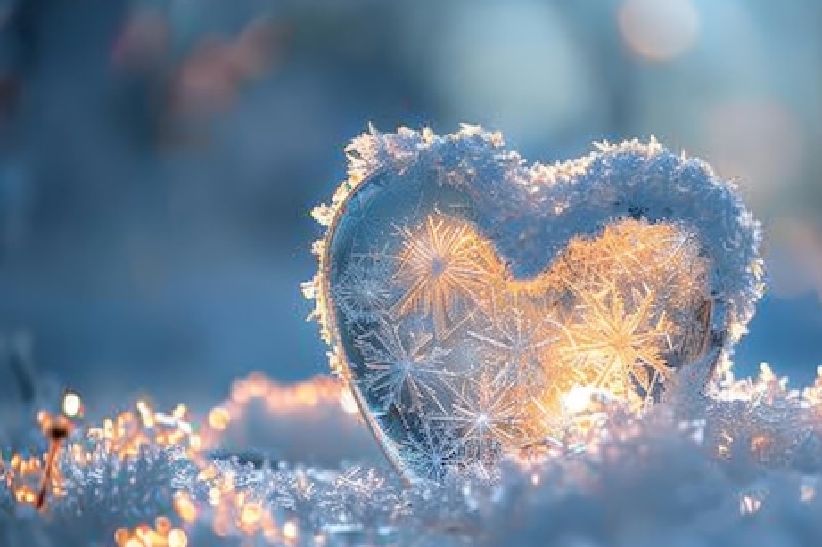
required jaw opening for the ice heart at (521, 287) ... 6 centimeters
